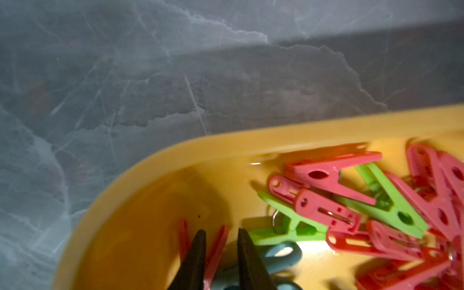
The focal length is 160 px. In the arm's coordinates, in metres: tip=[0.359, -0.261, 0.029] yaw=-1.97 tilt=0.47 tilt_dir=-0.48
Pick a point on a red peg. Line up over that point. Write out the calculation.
Red peg: at (216, 248)
Where the gripper would land: (224, 235)
Gap right in the image ≈ -0.005 m
Gap up in the image ≈ -0.006 m
Image right, in the arm's axes = (cos(yaw), sin(yaw)) = (cos(-1.97), sin(-1.97)) = (-0.389, -0.921)
Image up, in the arm's axes = (-sin(yaw), cos(yaw)) = (0.921, -0.389)
Move = gap right * image right + gap up * image up = -0.005 * (-0.389, -0.921) + (-0.006) * (0.921, -0.389) = (-0.004, 0.007) m
Goal = tip + move = (0.359, -0.261) + (-0.004, 0.007) = (0.355, -0.254) m
Distance to move = sqrt((-0.004)^2 + 0.007^2) = 0.008 m
Lined up before moving (within 0.02 m)? 0.008 < 0.02, so yes
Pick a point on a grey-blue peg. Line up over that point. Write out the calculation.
Grey-blue peg: at (281, 253)
Where the gripper would land: (224, 235)
Gap right in the image ≈ 0.036 m
Gap up in the image ≈ -0.013 m
Image right, in the arm's axes = (cos(yaw), sin(yaw)) = (cos(-1.97), sin(-1.97)) = (-0.389, -0.921)
Image up, in the arm's axes = (-sin(yaw), cos(yaw)) = (0.921, -0.389)
Move = gap right * image right + gap up * image up = 0.036 * (-0.389, -0.921) + (-0.013) * (0.921, -0.389) = (-0.026, -0.028) m
Goal = tip + move = (0.359, -0.261) + (-0.026, -0.028) = (0.333, -0.289) m
Distance to move = sqrt((-0.026)^2 + (-0.028)^2) = 0.038 m
Lined up before moving (within 0.02 m)? 0.038 >= 0.02, so no
